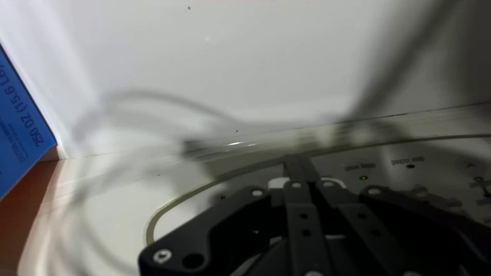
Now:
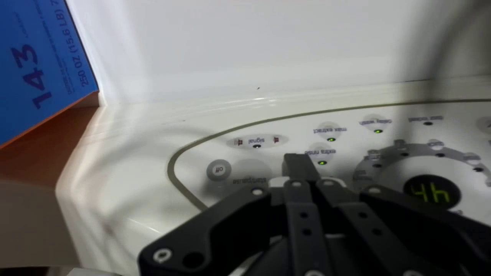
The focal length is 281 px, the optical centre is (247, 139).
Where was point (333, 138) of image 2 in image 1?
hidden
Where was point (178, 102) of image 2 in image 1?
[151, 150]
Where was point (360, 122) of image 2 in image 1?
[345, 168]
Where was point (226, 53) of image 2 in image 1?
[200, 99]
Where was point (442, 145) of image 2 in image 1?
[426, 191]
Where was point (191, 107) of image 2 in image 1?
[166, 156]
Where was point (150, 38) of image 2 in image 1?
[113, 87]
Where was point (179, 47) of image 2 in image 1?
[147, 95]
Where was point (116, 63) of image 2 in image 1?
[74, 114]
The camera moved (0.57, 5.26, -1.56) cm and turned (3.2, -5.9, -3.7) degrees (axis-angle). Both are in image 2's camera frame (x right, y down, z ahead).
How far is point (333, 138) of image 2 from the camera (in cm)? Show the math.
In image 1: hidden, so can't triangulate
Depth ≈ 21.4 cm
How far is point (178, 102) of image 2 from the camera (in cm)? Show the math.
In image 1: (151, 150)
Lens distortion: small
Without the rotation = (151, 150) rotated by (-3.2, 5.9, 3.7) degrees = (181, 160)
Shift in y = 160 - 102 = 58 px
Pixels from centre = 160 - 139 = 21 px
Depth = (focal length * move down - pixels from centre * move ahead) / shift = (281 * 5.26 - 21 * (-1.56)) / 58 = (1478.06 - (-32.76)) / 58 = 1510.82 / 58 = 26.0 cm
